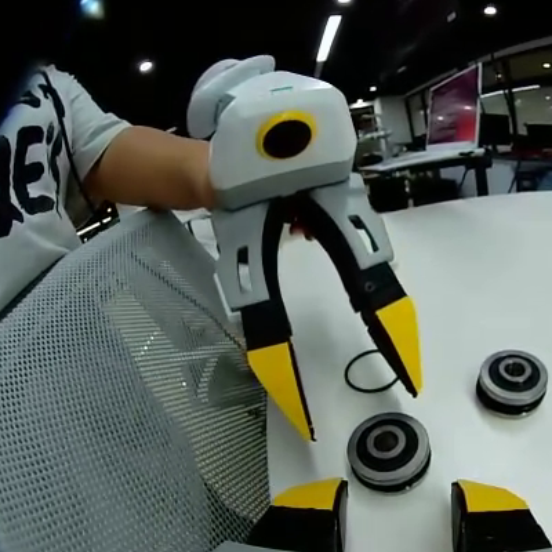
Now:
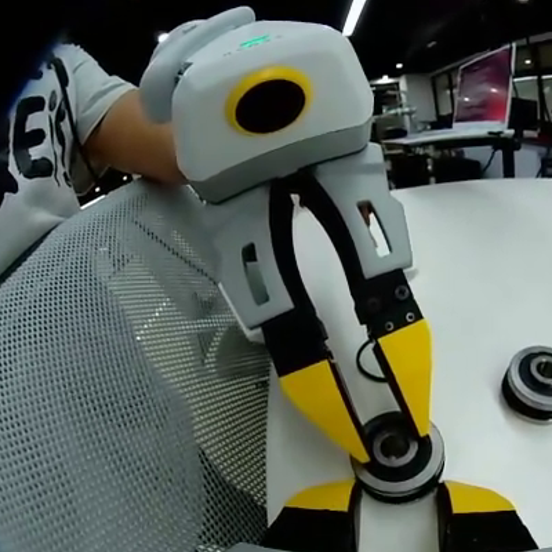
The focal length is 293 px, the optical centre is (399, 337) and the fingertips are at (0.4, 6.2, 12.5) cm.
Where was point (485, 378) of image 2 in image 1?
[460, 382]
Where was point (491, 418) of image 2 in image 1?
[467, 415]
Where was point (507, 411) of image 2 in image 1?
[481, 409]
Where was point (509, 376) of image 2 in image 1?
[481, 377]
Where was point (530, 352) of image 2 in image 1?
[499, 356]
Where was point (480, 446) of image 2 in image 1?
[459, 440]
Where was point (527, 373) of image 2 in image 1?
[497, 374]
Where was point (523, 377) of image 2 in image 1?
[493, 378]
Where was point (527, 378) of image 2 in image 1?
[497, 379]
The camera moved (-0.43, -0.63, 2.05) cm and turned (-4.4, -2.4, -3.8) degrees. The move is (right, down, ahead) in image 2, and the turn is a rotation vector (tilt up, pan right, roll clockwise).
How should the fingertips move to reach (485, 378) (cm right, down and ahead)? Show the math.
In image 1: (460, 382)
Lens distortion: too large to triangulate
Depth ≈ 16.5 cm
Right of the camera ≈ 5.0 cm
Down from the camera ≈ 2.4 cm
From the fingertips = (right, down, depth) − fingertips = (5.0, 2.4, 16.5) − (0.4, 6.2, 12.5) = (4.6, -3.8, 4.0) cm
Would closing now pinch that exact spot? no
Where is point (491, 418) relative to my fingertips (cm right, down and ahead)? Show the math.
In image 1: (467, 415)
Lens distortion: small
With the camera's turn undone = (467, 415) rotated by (4.4, 2.4, 3.8) degrees = (474, 397)
Shift in y = 397 − 418 = -21 px
Pixels from centre = 397 − 337 = 60 px
Depth = (focal length × move down − pixels from centre × move ahead) / shift = (293 × (-0.63) − 60 × 2.05) / (-21) = (-184.59 − 123) / (-21) = -307.59 / (-21) = 14.6 cm
Right of the camera ≈ 4.9 cm
Down from the camera ≈ 4.3 cm
From the fingertips = (right, down, depth) − fingertips = (4.9, 4.3, 14.6) − (0.4, 6.2, 12.5) = (4.5, -1.9, 2.1) cm
Would closing now pinch that exact spot? no
